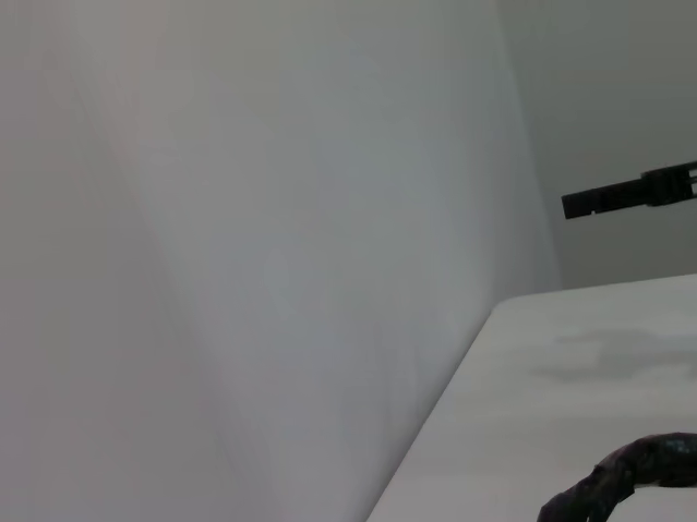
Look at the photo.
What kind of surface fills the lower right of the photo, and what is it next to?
It is a plain white tabletop beside a pale wall.
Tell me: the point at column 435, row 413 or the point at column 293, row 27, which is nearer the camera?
The point at column 293, row 27.
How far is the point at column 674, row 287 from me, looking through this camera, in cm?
71 centimetres.
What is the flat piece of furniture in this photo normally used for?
It is used for putting things on or working at.
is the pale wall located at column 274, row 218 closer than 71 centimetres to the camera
Yes.
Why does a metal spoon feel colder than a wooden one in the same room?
Metal conducts heat away from your hand faster than wood does.
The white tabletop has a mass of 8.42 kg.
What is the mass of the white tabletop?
8.42 kg
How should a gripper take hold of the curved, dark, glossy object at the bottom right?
Gently, with a light grip
